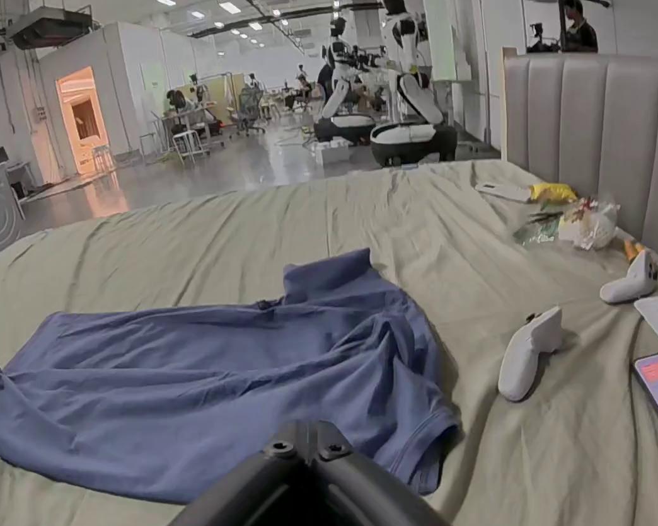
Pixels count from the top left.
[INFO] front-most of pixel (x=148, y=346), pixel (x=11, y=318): pixel (x=148, y=346)
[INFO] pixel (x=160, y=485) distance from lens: 268 millimetres
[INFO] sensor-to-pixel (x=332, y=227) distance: 747 millimetres
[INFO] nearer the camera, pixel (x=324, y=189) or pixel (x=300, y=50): pixel (x=324, y=189)
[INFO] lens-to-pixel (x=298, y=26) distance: 5954 millimetres
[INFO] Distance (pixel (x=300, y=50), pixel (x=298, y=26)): 509 millimetres
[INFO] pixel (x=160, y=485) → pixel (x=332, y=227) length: 581 millimetres
